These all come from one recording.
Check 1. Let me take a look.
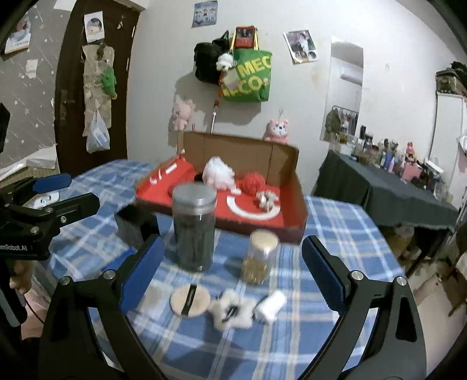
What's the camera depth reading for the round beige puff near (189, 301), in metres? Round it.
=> 0.19 m
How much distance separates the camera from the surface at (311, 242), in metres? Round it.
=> 0.10 m
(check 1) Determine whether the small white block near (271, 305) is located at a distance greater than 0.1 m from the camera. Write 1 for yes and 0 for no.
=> 1
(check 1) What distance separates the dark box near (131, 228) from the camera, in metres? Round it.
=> 0.24 m
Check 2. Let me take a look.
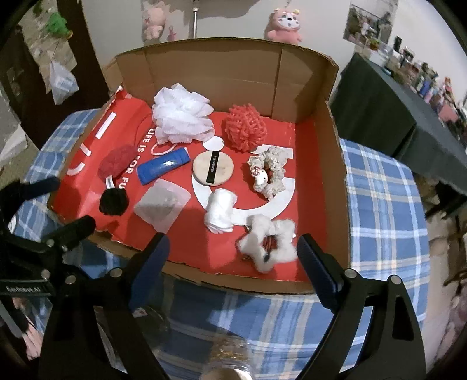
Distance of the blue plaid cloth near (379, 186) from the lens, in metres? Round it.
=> 0.23 m
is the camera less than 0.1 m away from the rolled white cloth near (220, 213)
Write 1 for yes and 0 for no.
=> 0
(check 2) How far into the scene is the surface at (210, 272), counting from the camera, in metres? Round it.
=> 0.17 m
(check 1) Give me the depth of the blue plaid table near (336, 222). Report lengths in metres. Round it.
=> 0.40 m
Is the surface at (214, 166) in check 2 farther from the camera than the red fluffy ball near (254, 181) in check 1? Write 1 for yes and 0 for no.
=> 0
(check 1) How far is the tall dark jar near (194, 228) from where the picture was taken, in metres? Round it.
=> 0.21 m
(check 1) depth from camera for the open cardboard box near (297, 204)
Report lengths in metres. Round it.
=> 0.37 m
